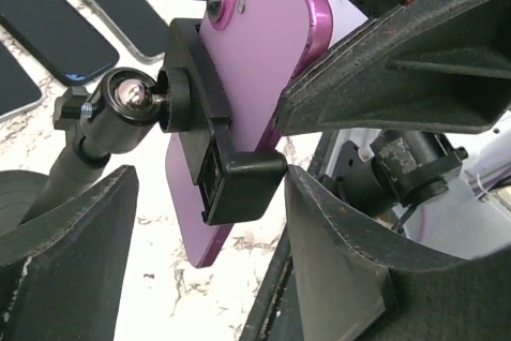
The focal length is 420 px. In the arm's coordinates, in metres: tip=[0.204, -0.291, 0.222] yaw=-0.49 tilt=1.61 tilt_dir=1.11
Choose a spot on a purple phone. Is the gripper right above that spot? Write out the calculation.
Purple phone: at (267, 23)
Going straight down, the gripper lands at: (210, 175)
Offset right in the image ≈ -0.008 m (measured parallel to the ground, though from here the point appears right of the landing spot)
Offset up in the image ≈ 0.024 m
Image right, in the arm's axes = (cos(yaw), sin(yaw)) = (cos(-0.49), sin(-0.49)) = (0.882, -0.471)
Image up, in the arm's axes = (-sin(yaw), cos(yaw)) = (0.471, 0.882)
Move = offset right × image right + offset up × image up = -0.008 × (0.882, -0.471) + 0.024 × (0.471, 0.882) = (0.004, 0.025) m
Target = tip + move = (0.204, -0.291) + (0.004, 0.025) = (0.208, -0.266) m
Distance to move = √(0.004² + 0.025²) = 0.025 m
Lined up (within 0.02 m)? 0.025 ≥ 0.02, so no
